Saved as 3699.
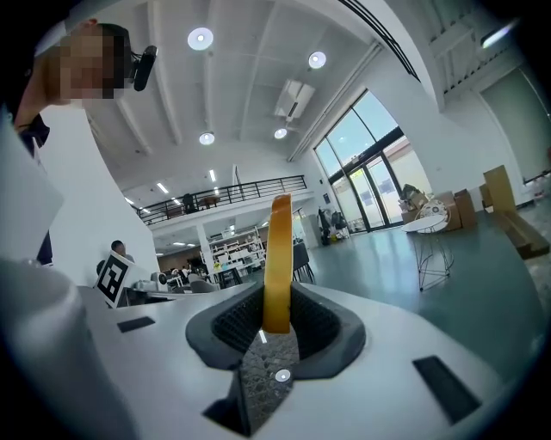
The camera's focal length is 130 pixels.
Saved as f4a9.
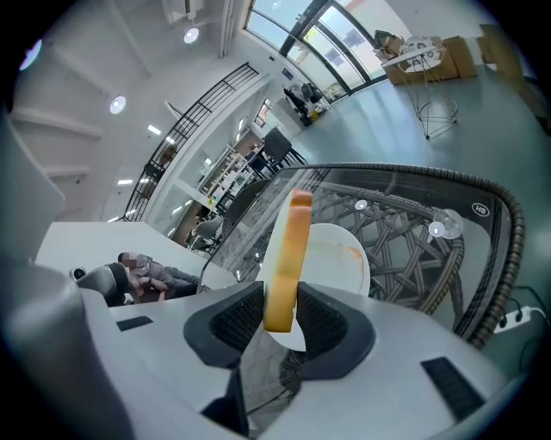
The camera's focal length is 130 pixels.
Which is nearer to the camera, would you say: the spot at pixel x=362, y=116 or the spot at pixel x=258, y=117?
Between the spot at pixel x=362, y=116 and the spot at pixel x=258, y=117, the one closer to the camera is the spot at pixel x=362, y=116.
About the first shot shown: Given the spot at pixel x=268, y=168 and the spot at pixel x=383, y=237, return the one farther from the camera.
Of the spot at pixel x=268, y=168 and the spot at pixel x=383, y=237, the one with the larger depth is the spot at pixel x=268, y=168.
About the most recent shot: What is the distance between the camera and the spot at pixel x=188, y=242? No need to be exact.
From where the picture was taken, the spot at pixel x=188, y=242 is about 6.8 metres away.
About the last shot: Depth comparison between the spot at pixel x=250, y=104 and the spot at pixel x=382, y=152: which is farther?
Of the spot at pixel x=250, y=104 and the spot at pixel x=382, y=152, the camera is farther from the spot at pixel x=250, y=104.
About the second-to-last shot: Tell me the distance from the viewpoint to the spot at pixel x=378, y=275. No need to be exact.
The image puts the spot at pixel x=378, y=275 at a depth of 1.6 metres.
